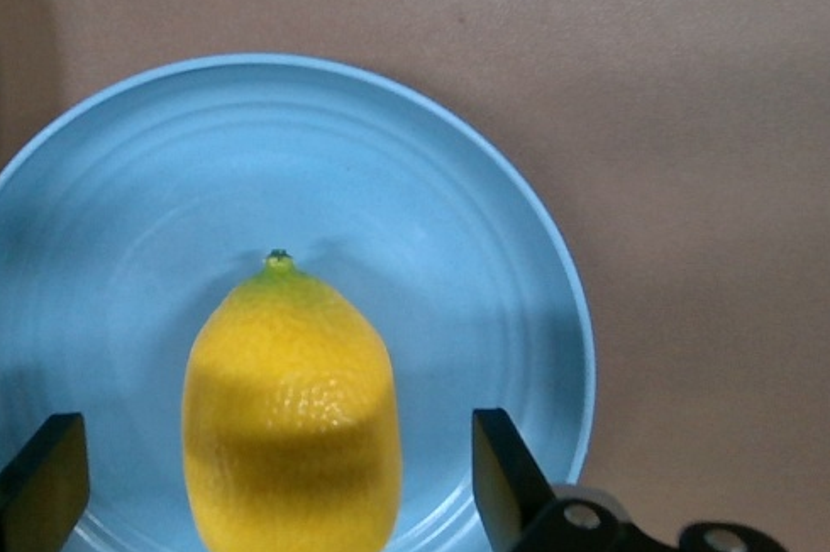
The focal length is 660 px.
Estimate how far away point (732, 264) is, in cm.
21.1
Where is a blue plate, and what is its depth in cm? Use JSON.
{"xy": [454, 193], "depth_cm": 19.6}
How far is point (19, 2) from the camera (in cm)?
20.8
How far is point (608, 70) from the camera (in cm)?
20.5
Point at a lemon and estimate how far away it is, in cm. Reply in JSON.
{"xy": [290, 441], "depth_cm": 15.4}
